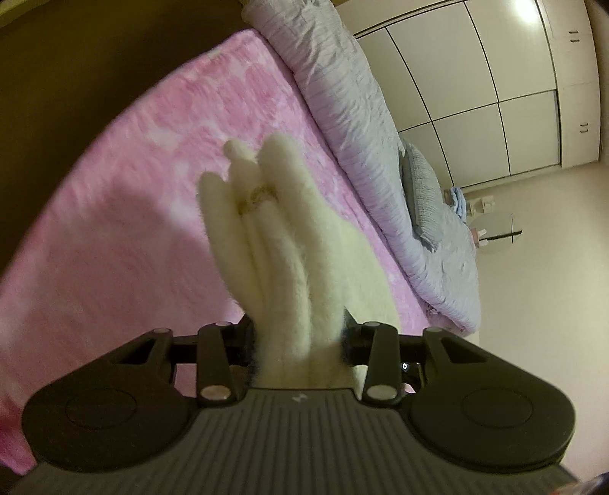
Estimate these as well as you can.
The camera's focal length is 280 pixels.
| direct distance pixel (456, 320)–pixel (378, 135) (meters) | 1.203 |
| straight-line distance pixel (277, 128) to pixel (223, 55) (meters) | 0.191 |
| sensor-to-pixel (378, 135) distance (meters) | 0.808 |
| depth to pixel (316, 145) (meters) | 0.700 |
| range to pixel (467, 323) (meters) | 1.470 |
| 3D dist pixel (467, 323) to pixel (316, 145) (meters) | 1.453 |
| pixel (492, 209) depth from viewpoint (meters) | 2.161 |
